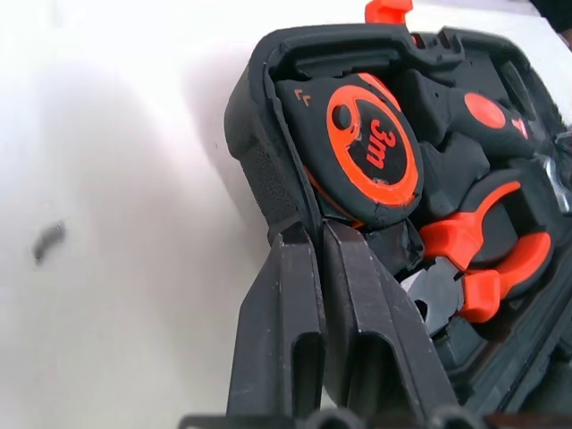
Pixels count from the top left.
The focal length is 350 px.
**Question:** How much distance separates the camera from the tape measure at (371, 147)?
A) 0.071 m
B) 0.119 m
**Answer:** B

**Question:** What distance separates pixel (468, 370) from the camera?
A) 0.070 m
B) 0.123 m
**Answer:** B

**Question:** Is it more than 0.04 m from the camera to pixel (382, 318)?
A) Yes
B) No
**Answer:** A

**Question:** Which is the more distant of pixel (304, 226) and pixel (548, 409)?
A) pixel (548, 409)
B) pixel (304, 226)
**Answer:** A

